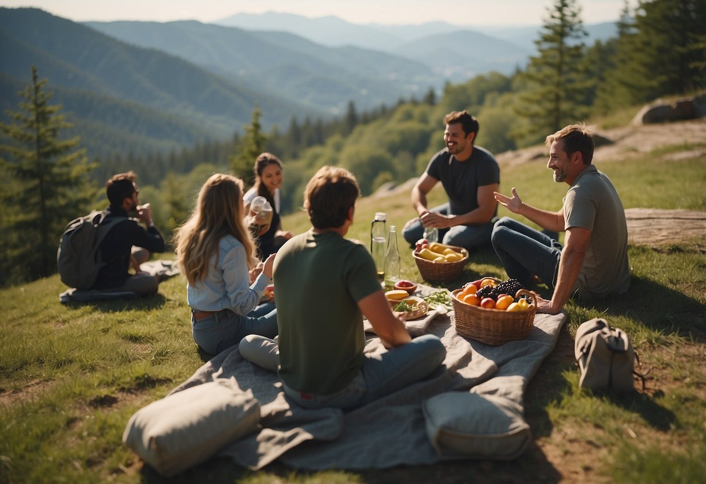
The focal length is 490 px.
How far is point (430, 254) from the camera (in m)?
7.15
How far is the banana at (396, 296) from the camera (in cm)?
577.0
